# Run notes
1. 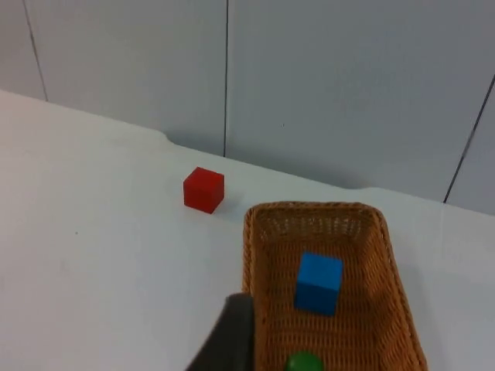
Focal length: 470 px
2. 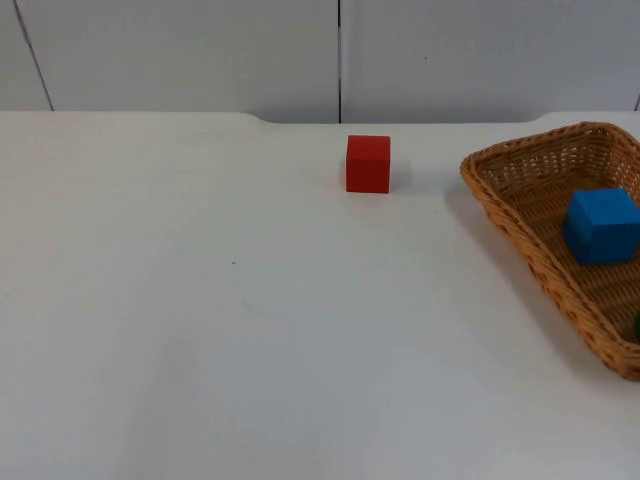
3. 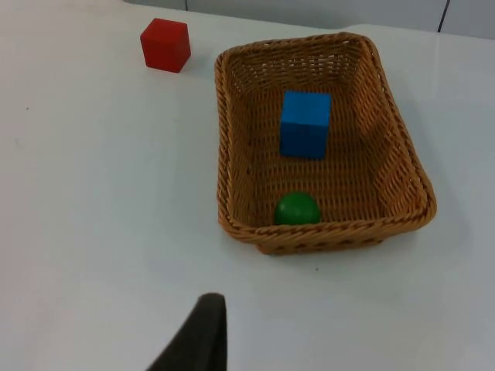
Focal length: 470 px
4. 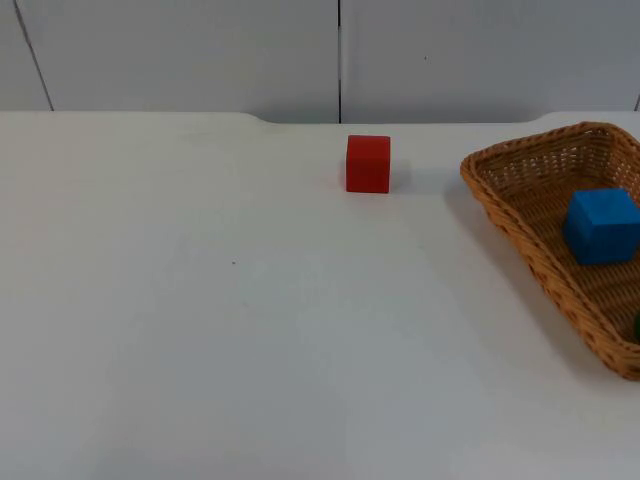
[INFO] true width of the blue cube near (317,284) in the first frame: 0.050 meters
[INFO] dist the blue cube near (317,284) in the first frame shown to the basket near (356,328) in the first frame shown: 0.078 meters
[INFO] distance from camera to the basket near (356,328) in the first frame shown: 0.571 meters
